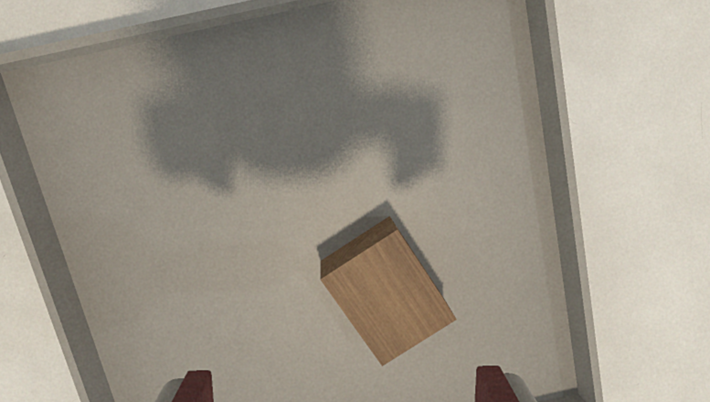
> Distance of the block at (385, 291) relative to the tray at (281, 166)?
8.6 cm
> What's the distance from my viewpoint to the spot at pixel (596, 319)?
30.7 cm
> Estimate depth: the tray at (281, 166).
27.4 cm
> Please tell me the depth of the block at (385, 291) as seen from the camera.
26.0 cm
